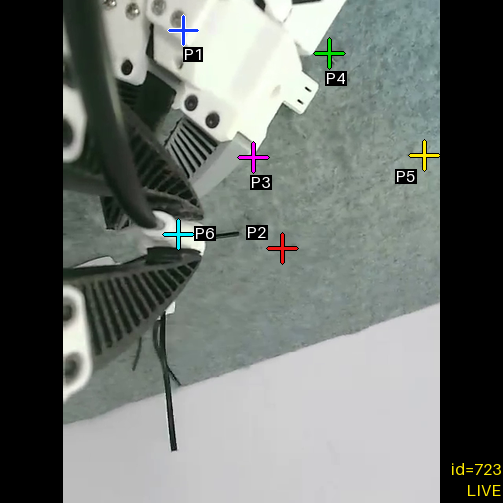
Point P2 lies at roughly 440 millimetres from the camera.
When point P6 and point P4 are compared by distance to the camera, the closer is point P6.
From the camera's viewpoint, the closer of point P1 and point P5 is point P1.
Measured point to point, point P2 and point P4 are 211 millimetres apart.
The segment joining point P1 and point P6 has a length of 66 millimetres.
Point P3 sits 361 millimetres from the camera.
